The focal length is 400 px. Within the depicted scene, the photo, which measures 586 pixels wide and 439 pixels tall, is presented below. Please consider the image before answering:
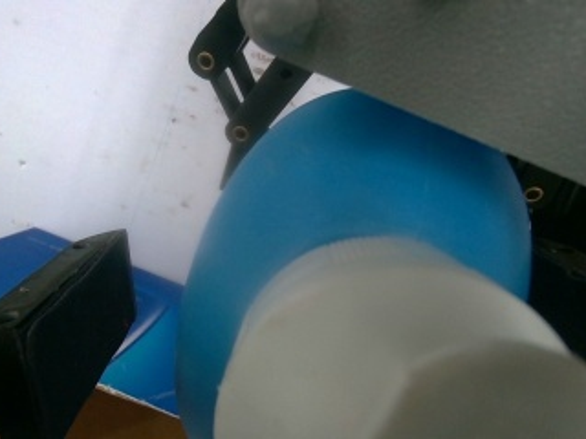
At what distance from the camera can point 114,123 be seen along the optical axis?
0.35 metres

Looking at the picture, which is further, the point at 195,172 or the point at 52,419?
the point at 195,172

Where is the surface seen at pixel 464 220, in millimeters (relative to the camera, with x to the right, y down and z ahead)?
(32, 0, 76)

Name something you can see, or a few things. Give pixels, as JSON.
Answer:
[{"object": "white cap", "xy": [398, 337]}]

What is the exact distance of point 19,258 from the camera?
11.94 inches

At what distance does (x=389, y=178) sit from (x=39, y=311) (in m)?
0.07

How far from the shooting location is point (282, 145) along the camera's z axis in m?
0.08

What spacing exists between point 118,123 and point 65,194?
8.6cm

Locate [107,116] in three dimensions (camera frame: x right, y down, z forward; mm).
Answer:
(-167, -93, 348)

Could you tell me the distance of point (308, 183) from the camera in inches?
2.97

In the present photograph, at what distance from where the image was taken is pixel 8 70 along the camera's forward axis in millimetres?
338

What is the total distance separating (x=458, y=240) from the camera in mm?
74

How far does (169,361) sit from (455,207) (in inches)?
9.59

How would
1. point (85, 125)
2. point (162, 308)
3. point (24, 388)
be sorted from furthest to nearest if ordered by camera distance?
1. point (85, 125)
2. point (162, 308)
3. point (24, 388)

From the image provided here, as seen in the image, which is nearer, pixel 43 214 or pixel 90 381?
pixel 90 381

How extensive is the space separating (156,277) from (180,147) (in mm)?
126

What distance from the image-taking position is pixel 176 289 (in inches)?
14.41

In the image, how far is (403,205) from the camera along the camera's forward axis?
73 mm
